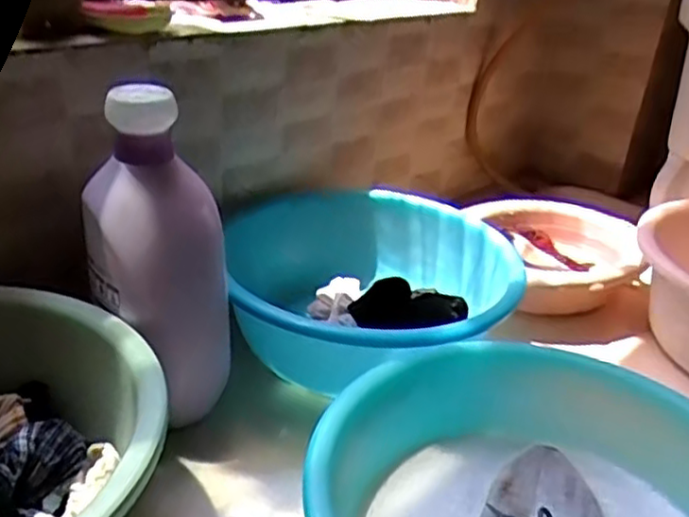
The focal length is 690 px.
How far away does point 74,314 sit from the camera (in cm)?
65.6

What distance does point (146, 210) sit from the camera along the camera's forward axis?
24.70 inches

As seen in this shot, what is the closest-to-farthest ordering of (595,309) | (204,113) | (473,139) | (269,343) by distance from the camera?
(269,343) < (204,113) < (595,309) < (473,139)

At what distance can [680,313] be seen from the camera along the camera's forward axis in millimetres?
823

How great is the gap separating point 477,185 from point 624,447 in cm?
68.7

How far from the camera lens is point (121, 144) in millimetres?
636

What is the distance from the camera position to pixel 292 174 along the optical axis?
938 mm

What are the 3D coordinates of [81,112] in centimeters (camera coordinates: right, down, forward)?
(-27.2, -15.2, 71.5)

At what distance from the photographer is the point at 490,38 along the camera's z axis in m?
1.05

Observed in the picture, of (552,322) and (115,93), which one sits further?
(552,322)

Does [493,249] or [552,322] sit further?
[552,322]

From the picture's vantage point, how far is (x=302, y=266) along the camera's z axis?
0.93 metres

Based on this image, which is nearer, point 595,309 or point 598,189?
point 595,309

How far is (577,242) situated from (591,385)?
1.482ft

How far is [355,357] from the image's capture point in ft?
2.26

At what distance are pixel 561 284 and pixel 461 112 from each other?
0.39 metres

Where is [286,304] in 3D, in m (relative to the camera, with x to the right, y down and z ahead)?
(-0.075, 0.060, 0.897)

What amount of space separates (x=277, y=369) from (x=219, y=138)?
0.29m

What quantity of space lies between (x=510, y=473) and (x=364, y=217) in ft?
1.46

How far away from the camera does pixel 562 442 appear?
66.8 centimetres

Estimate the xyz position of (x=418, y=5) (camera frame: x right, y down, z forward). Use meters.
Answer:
(0.129, -0.442, 1.206)

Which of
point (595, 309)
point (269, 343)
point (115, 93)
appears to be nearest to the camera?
point (115, 93)

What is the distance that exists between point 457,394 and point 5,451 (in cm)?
39.8
